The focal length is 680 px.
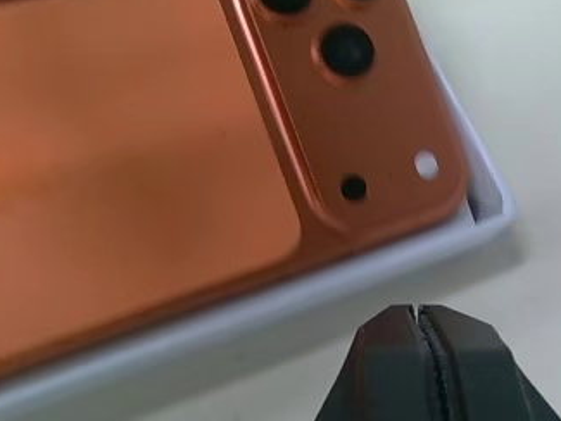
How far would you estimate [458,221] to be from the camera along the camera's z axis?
17.8 centimetres

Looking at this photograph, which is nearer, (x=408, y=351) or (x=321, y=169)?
(x=408, y=351)

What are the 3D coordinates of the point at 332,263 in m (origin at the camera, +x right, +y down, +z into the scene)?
(0.012, 0.013, 0.161)

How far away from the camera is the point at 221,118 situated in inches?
6.10

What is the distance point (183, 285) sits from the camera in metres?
0.141

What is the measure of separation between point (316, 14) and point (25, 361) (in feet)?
0.336

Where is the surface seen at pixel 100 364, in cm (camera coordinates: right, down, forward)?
(-3.7, 3.2, 14.3)

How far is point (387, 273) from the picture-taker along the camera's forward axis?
17.1 cm

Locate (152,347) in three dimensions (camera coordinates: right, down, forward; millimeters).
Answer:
(-27, 29, 147)

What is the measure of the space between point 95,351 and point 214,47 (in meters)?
0.072

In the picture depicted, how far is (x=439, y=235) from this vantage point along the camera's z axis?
17.4 cm

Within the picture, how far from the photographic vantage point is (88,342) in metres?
0.139

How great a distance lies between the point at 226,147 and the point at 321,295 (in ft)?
0.134

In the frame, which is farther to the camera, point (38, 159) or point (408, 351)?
point (38, 159)

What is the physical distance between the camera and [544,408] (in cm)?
6.8

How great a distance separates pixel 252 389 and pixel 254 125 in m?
0.061

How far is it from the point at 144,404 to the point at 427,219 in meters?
0.079

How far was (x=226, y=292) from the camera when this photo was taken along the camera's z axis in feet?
0.484

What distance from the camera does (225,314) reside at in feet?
0.496
